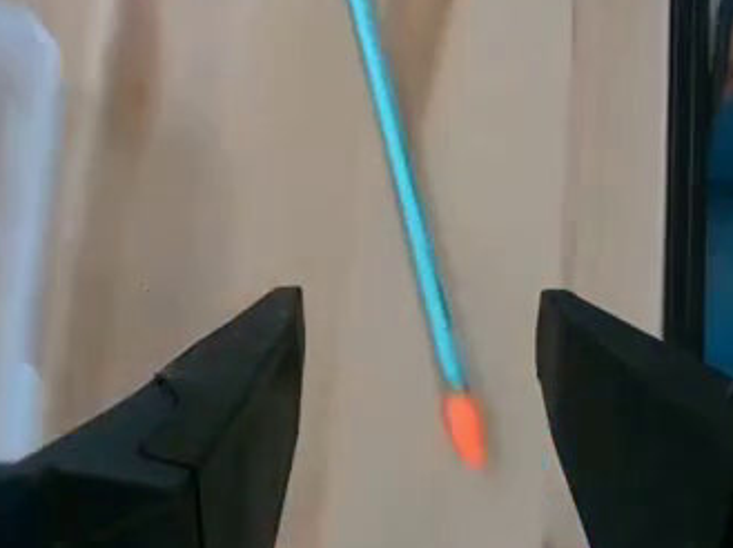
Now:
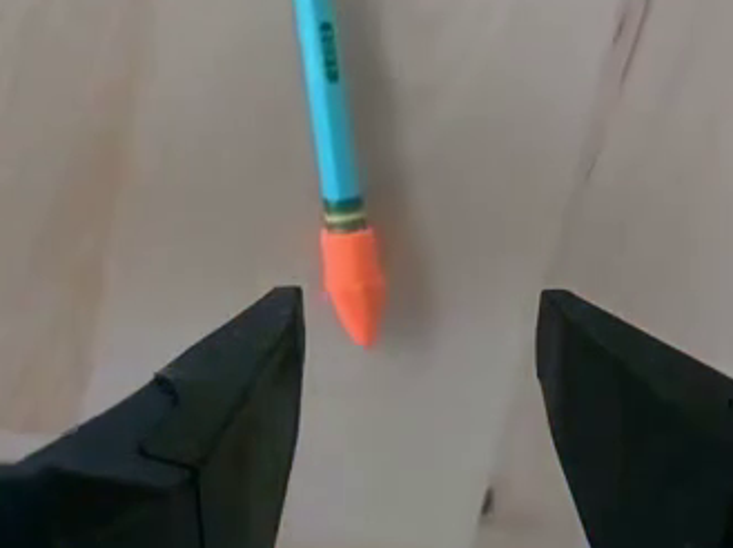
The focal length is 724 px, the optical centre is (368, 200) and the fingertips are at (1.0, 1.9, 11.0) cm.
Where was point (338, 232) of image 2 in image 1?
[455, 395]
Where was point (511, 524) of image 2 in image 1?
out of view
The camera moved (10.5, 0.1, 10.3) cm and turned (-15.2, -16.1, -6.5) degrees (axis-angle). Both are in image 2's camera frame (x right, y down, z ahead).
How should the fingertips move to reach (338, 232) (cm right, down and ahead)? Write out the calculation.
Same point in image 1: (455, 395)
Lens distortion: small
Corrected for the turn = (455, 395) rotated by (15.2, 16.1, 6.5) degrees = (654, 225)
Disparity in x = 654 - 338 = 316 px
Pixels from centre = 654 - 368 = 286 px
Depth = (focal length * move right - pixels from centre * move ahead) / disparity = (724 * 10.5 - 286 * 10.3) / 316 = (7602 - 2945.8) / 316 = 4656.2 / 316 = 14.7 cm
Right of the camera = (x - centre x) * depth / focal length = (338 - 368) * 14.7 / 724 = -0.6 cm
Down from the camera = (y - centre y) * depth / focal length = (232 - 200) * 14.7 / 724 = 0.6 cm
Offset = (right, down, depth) - fingertips = (-0.6, 0.6, 14.7) - (1.0, 1.9, 11.0) = (-1.6, -1.3, 3.7) cm
Between the fingers? no
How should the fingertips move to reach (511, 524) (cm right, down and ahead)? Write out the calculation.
Same point in image 1: out of view, so can't triangulate
Estimated depth ~ 17.8 cm
Right of the camera = (x - centre x) * depth / focal length = (511 - 368) * 17.8 / 724 = 3.5 cm
Down from the camera = (y - centre y) * depth / focal length = (524 - 200) * 17.8 / 724 = 8.0 cm
Offset = (right, down, depth) - fingertips = (3.5, 8.0, 17.8) - (1.0, 1.9, 11.0) = (2.5, 6.1, 6.8) cm
Between the fingers? no
